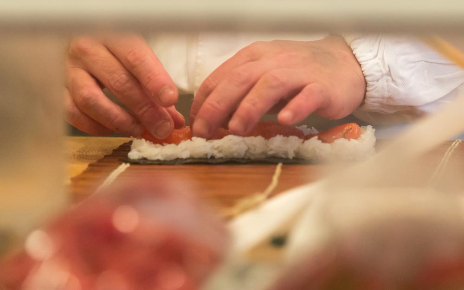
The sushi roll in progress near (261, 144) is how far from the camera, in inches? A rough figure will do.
That's 20 in.
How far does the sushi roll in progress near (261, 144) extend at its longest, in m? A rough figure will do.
Estimated 0.19 m.
